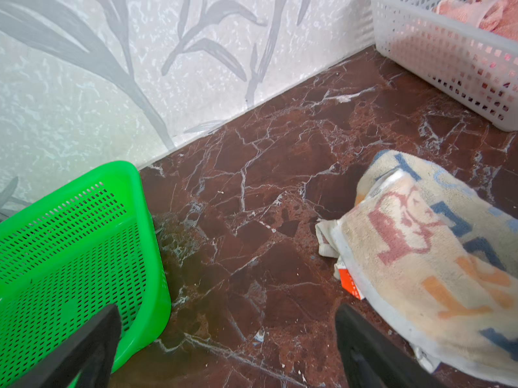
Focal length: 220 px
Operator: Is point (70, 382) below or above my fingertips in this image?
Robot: below
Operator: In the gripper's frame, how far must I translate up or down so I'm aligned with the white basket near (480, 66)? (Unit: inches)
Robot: up by 3.8
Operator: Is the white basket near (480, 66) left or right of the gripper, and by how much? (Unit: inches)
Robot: right by 12.2
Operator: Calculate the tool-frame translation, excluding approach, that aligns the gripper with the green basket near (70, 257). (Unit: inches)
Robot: left by 10.7; down by 7.0
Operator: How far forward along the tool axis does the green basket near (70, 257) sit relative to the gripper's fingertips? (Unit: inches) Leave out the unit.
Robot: 9.3
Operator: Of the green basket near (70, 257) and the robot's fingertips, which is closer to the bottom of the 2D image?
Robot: the robot's fingertips
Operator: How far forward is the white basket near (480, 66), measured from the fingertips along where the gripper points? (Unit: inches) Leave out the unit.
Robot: 9.2
